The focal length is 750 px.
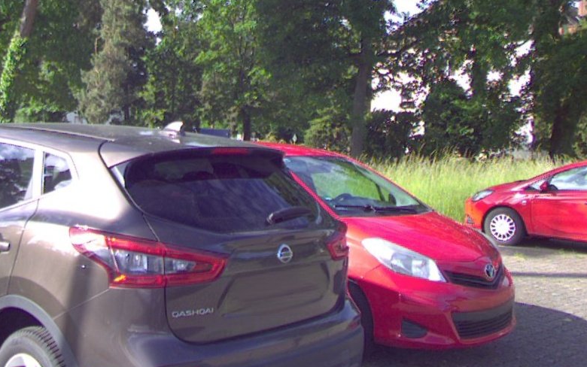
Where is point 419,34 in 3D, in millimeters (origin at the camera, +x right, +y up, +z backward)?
(5170, 6098, -33054)

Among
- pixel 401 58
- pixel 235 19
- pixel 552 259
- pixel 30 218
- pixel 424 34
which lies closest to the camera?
pixel 30 218

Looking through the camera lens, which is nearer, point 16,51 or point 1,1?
point 16,51

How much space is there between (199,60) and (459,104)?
21.0 m

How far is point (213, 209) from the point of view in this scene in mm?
3517

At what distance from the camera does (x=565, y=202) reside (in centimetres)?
1233

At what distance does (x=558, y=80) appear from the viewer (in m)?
39.4

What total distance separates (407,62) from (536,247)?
94.1 ft

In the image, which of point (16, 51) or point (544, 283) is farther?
point (16, 51)

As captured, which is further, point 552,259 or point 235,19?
point 235,19

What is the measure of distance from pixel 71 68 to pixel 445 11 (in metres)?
16.7

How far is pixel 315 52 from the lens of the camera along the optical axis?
119 ft

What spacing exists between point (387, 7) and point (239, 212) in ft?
123

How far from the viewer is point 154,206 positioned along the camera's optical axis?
3103 millimetres

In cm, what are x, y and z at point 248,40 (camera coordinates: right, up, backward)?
(-369, 1116, -6039)

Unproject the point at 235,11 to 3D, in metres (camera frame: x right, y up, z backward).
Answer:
(-4.45, 12.63, -56.73)

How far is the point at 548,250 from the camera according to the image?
1220cm

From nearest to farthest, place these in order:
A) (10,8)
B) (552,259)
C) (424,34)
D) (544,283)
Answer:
1. (544,283)
2. (552,259)
3. (10,8)
4. (424,34)

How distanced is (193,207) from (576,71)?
1527 inches

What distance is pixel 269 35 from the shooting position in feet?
116

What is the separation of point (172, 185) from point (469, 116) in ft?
194

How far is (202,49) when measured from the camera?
6539cm

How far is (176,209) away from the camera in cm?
319
